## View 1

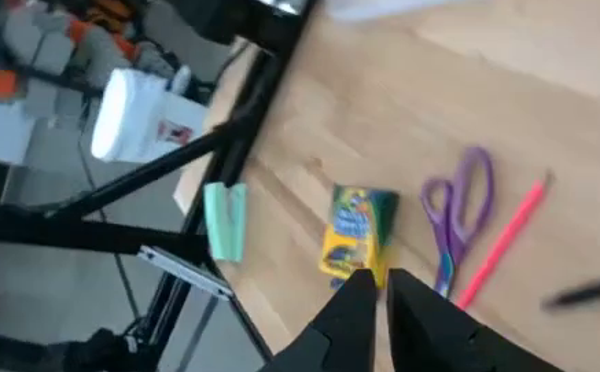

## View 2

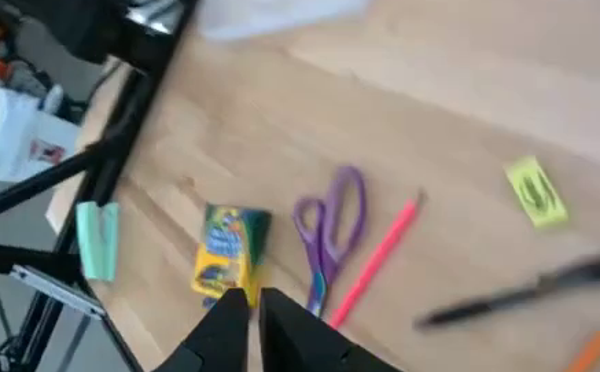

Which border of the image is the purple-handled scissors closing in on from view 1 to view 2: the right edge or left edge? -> left edge
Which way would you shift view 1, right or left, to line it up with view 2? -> left
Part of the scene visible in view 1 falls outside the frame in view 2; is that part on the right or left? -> left
